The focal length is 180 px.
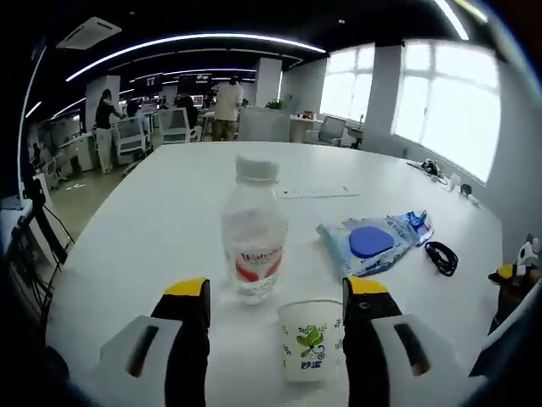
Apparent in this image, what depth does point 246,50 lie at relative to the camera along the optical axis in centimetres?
373.7

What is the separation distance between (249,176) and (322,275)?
0.199 m

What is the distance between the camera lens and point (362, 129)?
2864 mm

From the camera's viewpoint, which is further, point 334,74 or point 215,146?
point 334,74

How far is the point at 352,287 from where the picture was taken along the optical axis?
8.7 cm

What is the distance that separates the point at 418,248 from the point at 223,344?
0.420 m

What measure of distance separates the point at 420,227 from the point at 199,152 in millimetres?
843

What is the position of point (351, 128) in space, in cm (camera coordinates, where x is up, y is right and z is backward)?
(128.1, 129.9, -275.1)

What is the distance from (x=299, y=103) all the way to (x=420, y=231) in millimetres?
5866

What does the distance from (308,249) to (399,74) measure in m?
3.222

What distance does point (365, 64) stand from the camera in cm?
245.4

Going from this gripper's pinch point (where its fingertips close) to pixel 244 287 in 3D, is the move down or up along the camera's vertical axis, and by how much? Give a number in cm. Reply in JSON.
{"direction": "down", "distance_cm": 3.6}

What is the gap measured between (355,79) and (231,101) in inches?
103.89

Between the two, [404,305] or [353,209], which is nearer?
[404,305]

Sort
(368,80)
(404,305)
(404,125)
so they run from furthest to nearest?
(368,80), (404,125), (404,305)

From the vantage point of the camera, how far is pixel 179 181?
0.455m

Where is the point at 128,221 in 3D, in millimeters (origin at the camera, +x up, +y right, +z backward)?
(-42, -314, -280)

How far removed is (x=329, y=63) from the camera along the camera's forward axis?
3.520 m

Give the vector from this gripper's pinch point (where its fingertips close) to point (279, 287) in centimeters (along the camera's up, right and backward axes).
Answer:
(-6.6, 0.6, -9.9)

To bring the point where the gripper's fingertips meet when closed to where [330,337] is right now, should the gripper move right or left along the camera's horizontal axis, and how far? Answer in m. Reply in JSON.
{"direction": "right", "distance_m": 0.049}

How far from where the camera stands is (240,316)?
0.178 m

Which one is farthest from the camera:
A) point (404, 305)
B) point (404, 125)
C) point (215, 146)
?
point (404, 125)

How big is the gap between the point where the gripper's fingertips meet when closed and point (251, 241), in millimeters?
28

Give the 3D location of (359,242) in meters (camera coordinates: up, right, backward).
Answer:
(-0.074, 0.149, -0.292)

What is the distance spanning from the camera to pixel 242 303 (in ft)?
0.639

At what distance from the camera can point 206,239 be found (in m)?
0.283

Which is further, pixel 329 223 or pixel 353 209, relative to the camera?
pixel 353 209
